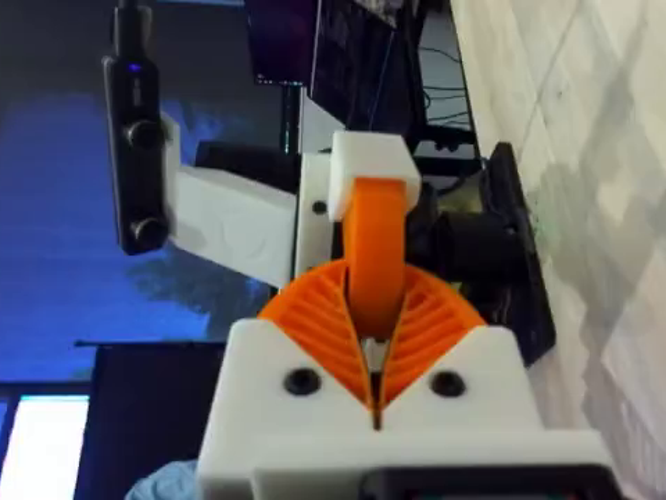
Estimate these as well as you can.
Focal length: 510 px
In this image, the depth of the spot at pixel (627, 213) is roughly 0.29 m.
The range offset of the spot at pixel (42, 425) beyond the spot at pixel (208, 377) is 0.32 m.
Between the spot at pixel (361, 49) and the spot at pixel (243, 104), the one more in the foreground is the spot at pixel (361, 49).
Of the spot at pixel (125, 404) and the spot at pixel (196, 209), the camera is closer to the spot at pixel (196, 209).
